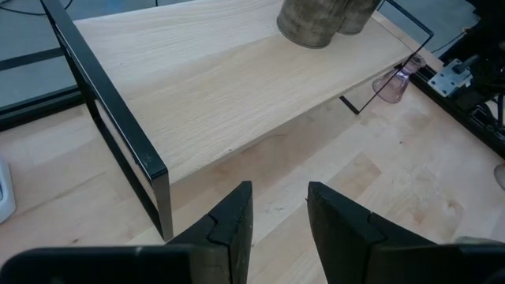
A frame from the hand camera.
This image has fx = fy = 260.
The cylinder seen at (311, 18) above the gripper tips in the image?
Yes.
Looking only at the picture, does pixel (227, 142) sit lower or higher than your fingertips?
In the picture, pixel (227, 142) appears higher than the fingertips.
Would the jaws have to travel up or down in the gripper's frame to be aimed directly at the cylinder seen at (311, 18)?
For pointing at the cylinder seen at (311, 18), the required vertical shift in the end effector's frame is up.
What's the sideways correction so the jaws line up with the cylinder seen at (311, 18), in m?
The left/right gap between the gripper fingers and the cylinder seen at (311, 18) measures 0.053 meters to the right.
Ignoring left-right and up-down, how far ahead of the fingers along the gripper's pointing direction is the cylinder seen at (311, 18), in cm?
Along where the gripper points, the separation between its tips and the cylinder seen at (311, 18) is 22.0 centimeters.
